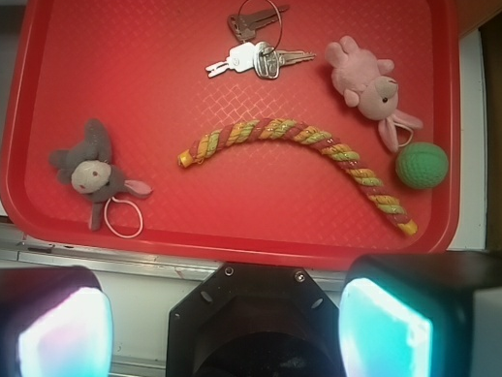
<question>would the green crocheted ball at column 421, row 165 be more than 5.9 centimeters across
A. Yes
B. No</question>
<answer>B.</answer>
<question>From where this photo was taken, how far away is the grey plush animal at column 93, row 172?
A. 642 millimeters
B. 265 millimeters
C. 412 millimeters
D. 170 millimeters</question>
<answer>B.</answer>
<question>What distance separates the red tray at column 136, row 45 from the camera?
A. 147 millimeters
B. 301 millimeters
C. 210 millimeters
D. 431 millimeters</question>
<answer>B.</answer>
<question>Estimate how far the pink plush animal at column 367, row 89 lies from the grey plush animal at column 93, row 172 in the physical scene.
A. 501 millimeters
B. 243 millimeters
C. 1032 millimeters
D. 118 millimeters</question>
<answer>B.</answer>
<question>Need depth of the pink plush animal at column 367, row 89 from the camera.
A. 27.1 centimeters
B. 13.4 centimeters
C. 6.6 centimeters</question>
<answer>A.</answer>
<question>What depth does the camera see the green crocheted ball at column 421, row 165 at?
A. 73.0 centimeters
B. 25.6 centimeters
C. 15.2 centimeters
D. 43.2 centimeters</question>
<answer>B.</answer>
